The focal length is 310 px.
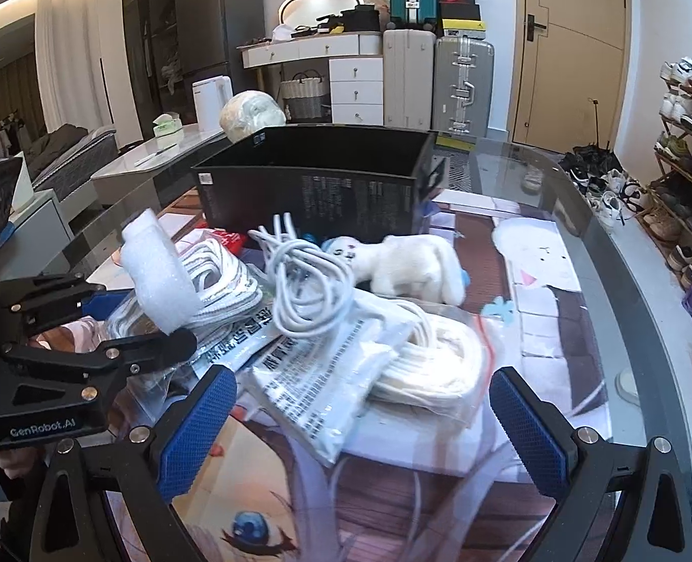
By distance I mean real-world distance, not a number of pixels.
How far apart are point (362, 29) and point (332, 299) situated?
2.014m

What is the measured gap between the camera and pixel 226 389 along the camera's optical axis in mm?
101

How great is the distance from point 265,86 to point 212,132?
132.5cm

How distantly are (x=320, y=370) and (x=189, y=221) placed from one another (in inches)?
9.90

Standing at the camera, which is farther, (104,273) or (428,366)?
(104,273)

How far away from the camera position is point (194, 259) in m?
0.157

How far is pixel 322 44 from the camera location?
59.40 inches

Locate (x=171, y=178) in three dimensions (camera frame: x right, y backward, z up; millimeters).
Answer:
(-292, -437, 170)

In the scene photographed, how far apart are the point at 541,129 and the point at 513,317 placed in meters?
2.367

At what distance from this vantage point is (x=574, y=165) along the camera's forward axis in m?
1.387

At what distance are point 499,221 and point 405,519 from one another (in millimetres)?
267

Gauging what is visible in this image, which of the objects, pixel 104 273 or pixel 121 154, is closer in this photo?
pixel 104 273

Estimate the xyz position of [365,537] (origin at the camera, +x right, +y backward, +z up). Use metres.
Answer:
(0.006, -0.097, -0.107)

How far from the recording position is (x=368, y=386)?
0.437ft

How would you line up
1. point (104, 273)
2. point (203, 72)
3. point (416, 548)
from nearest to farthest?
1. point (416, 548)
2. point (104, 273)
3. point (203, 72)

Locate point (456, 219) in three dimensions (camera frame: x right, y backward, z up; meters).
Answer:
(0.103, -0.275, 0.059)

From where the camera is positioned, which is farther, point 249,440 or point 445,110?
point 445,110

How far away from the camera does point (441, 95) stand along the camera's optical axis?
59.79 inches

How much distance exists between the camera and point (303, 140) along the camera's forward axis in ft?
0.961

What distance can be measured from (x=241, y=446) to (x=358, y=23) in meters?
2.102

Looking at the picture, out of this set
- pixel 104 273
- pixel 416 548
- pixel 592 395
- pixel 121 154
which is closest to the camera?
pixel 416 548

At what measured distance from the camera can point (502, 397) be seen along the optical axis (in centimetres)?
9.2

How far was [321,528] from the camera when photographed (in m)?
0.100
